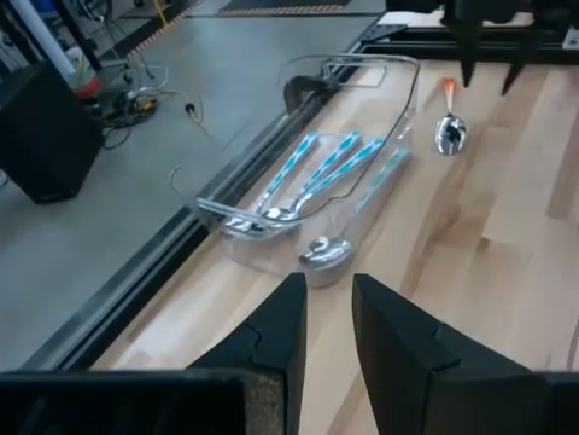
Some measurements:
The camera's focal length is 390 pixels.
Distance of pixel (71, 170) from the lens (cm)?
225.8
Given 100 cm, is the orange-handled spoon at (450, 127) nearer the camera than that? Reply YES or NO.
YES
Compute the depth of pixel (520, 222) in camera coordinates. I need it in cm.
36.2
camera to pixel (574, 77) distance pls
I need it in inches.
19.2
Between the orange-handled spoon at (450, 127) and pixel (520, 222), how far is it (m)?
0.156
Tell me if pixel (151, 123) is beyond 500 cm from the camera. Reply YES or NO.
NO
